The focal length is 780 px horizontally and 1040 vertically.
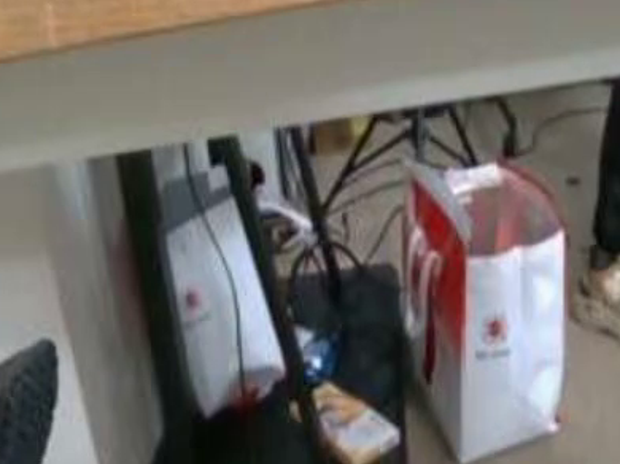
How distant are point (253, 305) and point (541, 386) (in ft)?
1.604

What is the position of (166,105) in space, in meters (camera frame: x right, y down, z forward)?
(-0.050, -0.032, 0.271)

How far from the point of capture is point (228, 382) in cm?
125.8

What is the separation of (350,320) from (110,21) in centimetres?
130.3

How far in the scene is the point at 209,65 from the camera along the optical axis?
264 mm

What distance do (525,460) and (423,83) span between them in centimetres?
109.2

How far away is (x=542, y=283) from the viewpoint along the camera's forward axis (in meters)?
1.226

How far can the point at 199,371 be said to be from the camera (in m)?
1.226

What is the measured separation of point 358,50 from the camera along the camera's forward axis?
0.850ft

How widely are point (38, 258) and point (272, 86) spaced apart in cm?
77.5

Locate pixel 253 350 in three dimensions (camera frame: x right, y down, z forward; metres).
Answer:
(-0.094, 0.150, 1.277)

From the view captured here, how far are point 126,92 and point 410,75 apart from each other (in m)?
0.097

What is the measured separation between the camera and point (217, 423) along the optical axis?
1316 mm

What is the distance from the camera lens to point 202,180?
1.186m

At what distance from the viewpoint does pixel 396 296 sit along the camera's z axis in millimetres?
1550

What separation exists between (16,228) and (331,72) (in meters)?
0.782

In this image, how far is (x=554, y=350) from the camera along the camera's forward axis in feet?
4.159

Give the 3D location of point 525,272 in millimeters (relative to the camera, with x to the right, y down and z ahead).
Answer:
(335, 50, 1208)
